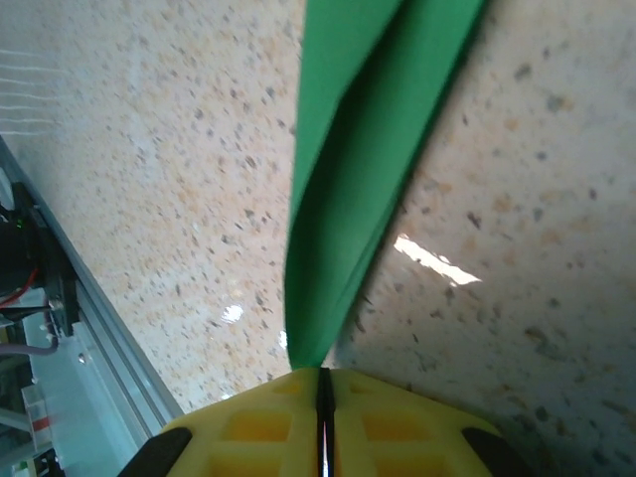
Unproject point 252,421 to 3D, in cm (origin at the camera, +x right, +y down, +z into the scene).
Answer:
(-1.2, 3.2, 6.9)

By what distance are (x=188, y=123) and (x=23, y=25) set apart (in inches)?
10.11

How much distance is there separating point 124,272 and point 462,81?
19.9cm

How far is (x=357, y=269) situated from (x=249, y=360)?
6.4cm

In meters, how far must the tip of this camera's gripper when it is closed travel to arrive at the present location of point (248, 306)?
0.04

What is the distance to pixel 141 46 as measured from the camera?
5.62 inches

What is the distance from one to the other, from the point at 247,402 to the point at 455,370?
0.127 ft

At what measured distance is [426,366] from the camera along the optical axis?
0.08 m

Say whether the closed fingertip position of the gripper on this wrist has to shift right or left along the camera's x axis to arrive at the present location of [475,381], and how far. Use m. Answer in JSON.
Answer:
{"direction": "right", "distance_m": 0.026}

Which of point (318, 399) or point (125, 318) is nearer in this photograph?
point (318, 399)

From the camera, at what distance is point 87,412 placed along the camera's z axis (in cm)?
36.7

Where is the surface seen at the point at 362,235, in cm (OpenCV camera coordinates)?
(0.9, -0.2, 7.9)

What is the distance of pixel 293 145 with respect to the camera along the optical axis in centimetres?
9.2

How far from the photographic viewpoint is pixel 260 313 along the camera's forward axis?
0.12 m

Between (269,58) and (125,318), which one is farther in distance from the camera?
(125,318)

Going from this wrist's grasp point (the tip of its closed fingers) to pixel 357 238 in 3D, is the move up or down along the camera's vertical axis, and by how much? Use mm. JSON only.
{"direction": "up", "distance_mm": 36}

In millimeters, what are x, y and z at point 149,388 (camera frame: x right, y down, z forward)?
(-94, 81, 214)

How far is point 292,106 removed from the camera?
0.09 m

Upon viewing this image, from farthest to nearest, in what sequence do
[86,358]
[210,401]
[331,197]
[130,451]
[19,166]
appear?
[19,166] → [86,358] → [130,451] → [210,401] → [331,197]

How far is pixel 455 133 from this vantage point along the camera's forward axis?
6.4cm

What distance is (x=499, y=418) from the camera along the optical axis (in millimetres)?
67

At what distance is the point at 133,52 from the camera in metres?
0.15

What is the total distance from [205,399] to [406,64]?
0.15m

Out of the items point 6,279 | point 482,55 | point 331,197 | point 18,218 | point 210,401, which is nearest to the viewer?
point 482,55

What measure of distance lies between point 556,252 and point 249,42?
8.4 centimetres

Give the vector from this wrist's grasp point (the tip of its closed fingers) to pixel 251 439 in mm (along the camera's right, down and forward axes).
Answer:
(-14, 1, -23)

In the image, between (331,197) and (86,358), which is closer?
(331,197)
